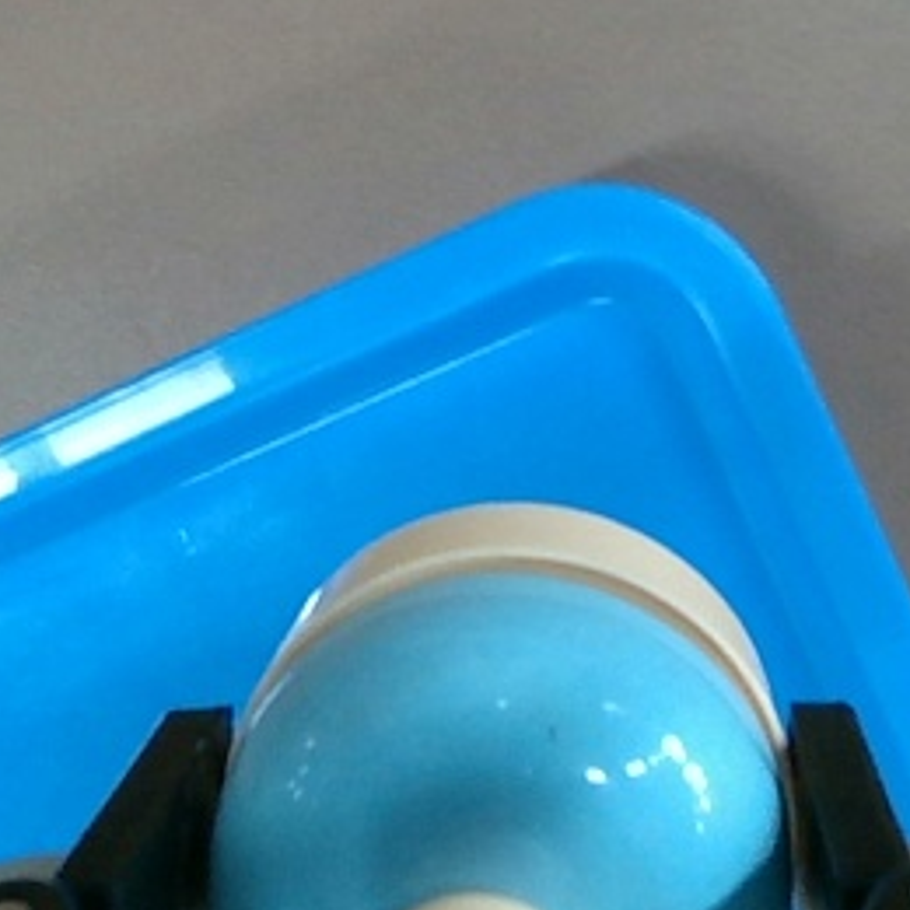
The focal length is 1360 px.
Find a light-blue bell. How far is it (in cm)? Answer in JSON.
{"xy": [505, 827], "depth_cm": 12.0}
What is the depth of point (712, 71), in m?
0.278
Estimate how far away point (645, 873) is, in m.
0.121
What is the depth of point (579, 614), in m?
0.134
